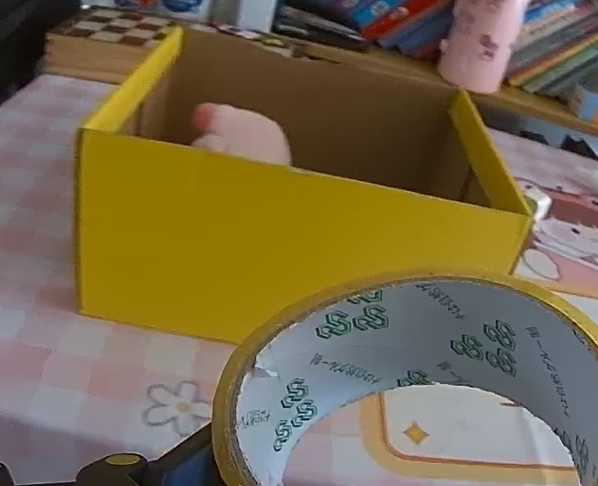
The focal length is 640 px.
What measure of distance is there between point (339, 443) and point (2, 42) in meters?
0.56

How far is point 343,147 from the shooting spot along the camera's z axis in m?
0.52

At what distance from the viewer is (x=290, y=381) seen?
5.29 inches

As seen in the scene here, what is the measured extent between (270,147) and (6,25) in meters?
0.42

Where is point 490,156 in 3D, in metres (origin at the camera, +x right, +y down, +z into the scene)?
(0.120, -0.056, 0.390)

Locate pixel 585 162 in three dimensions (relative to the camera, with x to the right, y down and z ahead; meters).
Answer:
(0.371, -0.109, 0.775)

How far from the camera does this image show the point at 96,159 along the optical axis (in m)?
0.30

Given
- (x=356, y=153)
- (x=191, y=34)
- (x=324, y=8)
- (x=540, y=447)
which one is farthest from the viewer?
(x=324, y=8)

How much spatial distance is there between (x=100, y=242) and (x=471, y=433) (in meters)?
0.23

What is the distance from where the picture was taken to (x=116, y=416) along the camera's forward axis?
305 millimetres

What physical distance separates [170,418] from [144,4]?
60.6 centimetres

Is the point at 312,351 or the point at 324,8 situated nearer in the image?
the point at 312,351

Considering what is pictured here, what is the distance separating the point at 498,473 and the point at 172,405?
0.18 m

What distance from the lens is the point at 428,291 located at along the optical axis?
134 millimetres

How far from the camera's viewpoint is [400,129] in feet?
1.65

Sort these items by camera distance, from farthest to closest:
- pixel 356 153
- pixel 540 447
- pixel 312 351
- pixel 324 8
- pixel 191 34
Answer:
pixel 324 8 > pixel 356 153 > pixel 191 34 > pixel 540 447 > pixel 312 351

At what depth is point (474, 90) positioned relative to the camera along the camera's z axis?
78.1cm

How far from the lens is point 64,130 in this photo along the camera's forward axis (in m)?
0.55

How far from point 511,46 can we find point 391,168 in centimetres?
35.1

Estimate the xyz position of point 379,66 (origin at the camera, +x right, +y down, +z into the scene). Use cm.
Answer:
(9.8, -22.5, 79.0)

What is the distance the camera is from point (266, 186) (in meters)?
0.31

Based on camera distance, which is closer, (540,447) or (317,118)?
(540,447)

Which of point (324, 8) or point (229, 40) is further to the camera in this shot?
point (324, 8)
